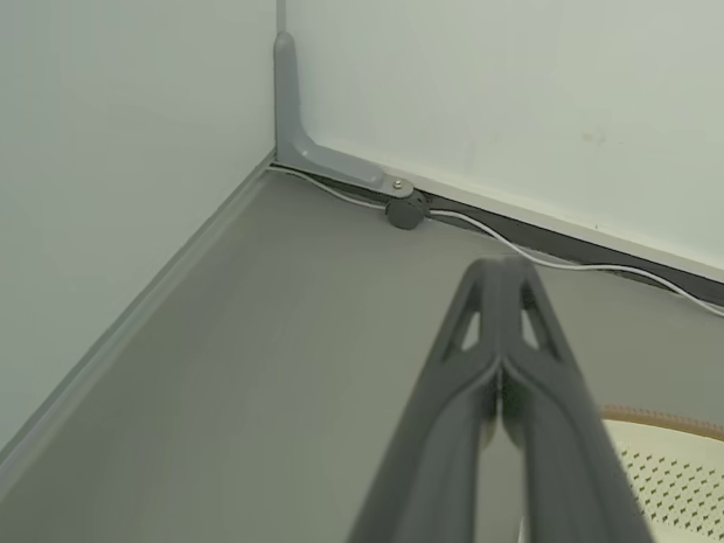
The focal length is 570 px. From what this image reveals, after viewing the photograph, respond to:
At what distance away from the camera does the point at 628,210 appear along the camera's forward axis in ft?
2.268

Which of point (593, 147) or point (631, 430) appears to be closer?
point (631, 430)

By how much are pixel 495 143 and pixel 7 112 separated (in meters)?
0.498

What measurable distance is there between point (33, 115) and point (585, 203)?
0.586 m

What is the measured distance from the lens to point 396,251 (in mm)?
739

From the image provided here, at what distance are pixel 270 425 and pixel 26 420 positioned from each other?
18.7cm

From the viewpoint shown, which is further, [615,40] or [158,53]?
[615,40]

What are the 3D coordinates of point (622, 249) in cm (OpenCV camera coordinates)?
(35.0, -2.9, 71.7)

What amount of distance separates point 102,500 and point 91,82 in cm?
32.6

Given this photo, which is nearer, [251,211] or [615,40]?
[615,40]

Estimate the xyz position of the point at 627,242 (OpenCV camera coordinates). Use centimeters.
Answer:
(35.5, -3.8, 71.3)

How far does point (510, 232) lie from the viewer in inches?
29.92

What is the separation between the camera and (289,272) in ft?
2.286

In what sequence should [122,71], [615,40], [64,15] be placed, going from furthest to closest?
1. [615,40]
2. [122,71]
3. [64,15]

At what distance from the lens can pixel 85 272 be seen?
493mm

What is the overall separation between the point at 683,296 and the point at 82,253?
69.8cm

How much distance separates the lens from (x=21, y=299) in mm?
436

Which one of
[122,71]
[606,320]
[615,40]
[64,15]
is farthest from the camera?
[606,320]

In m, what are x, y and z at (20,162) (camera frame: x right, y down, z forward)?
(-0.211, -0.069, 0.396)

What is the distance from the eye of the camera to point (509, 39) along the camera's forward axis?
1.990 ft

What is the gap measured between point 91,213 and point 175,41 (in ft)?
0.518

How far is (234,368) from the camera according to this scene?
1.970 ft

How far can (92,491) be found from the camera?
0.510 meters
